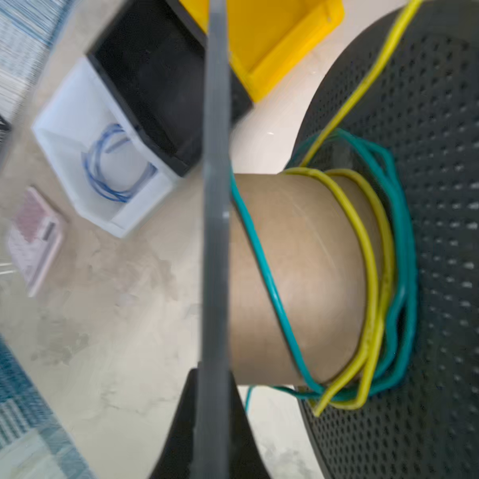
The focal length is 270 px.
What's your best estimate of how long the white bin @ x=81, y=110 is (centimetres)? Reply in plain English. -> It's 18.9 cm long.
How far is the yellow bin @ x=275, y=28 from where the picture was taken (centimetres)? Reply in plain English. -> It's about 33.5 cm away.
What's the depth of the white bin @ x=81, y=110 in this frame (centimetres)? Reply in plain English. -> Estimated at 37.5 cm.
